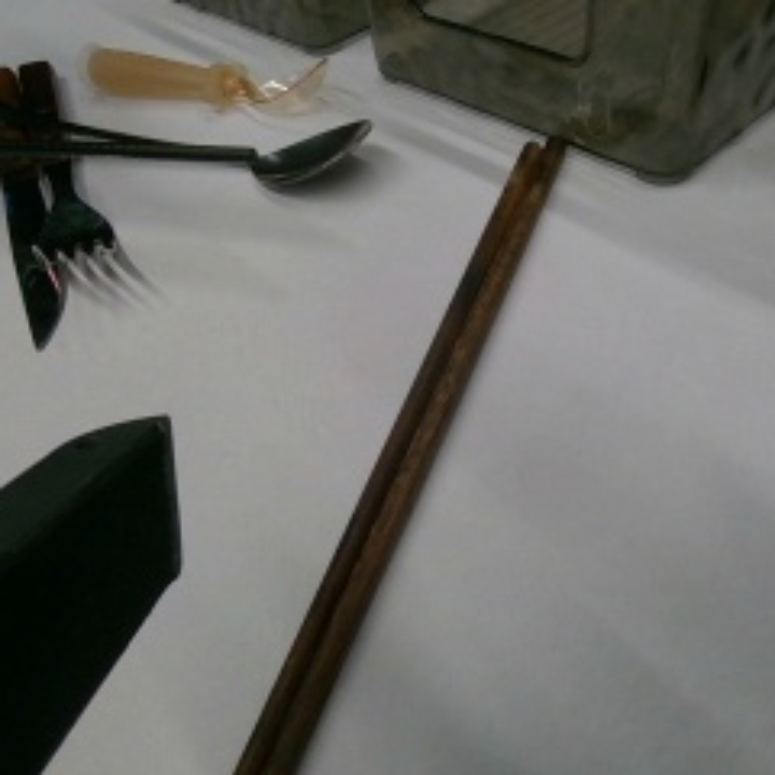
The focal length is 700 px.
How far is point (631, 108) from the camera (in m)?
0.213
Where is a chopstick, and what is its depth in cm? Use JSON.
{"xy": [498, 266], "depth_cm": 20.3}
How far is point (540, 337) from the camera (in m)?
0.187
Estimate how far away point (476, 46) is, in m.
0.244
